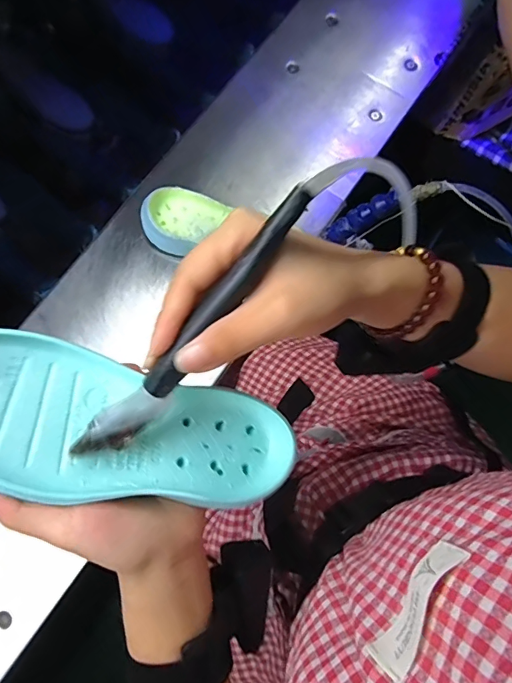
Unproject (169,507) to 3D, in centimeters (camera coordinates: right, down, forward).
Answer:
(-4.9, 9.4, 25.9)

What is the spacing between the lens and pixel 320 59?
0.68m

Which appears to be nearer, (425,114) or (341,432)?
(341,432)

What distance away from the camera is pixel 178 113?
71.1 centimetres

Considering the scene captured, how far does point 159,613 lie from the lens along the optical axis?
250mm

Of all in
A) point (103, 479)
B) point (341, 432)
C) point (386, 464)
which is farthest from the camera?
point (341, 432)

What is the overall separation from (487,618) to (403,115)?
0.66 m

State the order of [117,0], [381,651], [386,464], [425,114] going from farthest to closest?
[425,114] > [117,0] > [386,464] > [381,651]

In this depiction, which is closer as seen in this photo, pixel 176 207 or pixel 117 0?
pixel 176 207

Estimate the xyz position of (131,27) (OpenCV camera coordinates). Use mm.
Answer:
(-195, -493, 718)

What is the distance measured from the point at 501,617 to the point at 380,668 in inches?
2.39

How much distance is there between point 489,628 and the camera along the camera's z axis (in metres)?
0.18

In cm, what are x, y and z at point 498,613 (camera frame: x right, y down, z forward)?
(9.9, 11.1, 18.6)

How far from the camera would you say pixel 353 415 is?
0.51 metres

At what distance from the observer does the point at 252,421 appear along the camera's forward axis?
286mm

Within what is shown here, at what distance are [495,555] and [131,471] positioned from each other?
18.3 cm

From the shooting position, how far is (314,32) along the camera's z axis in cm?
68.6

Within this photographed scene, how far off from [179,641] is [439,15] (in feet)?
2.84

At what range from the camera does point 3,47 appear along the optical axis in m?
0.70

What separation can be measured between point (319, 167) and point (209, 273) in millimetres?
495

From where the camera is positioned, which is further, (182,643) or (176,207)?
(176,207)

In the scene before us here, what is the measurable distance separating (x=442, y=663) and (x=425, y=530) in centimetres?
7.5

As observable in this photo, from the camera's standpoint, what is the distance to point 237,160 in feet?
2.07
